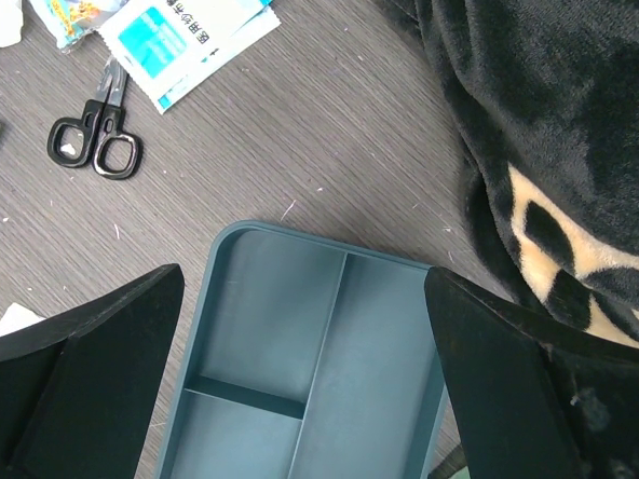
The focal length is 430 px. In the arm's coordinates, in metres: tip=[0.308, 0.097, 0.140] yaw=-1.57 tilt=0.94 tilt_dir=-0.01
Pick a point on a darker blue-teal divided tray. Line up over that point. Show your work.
Darker blue-teal divided tray: at (310, 379)
Where the gripper would land: (302, 266)
Error right in the picture: about 0.005 m
Error up in the picture: about -0.073 m
Picture right, in the arm's axes = (cos(yaw), sin(yaw)) = (cos(-1.57), sin(-1.57)) = (0.001, -1.000)
Picture up, in the arm's axes = (-sin(yaw), cos(yaw)) = (1.000, 0.001)
Move = error right * picture right + error up * picture up = 0.005 * (0.001, -1.000) + (-0.073) * (1.000, 0.001) = (-0.073, -0.005) m
Target = tip + move = (0.308, 0.097) + (-0.073, -0.005) = (0.235, 0.092) m
Distance to move = sqrt((-0.073)^2 + (-0.005)^2) = 0.073 m
Lined up before the move (within 0.02 m)? 0.073 >= 0.02, so no
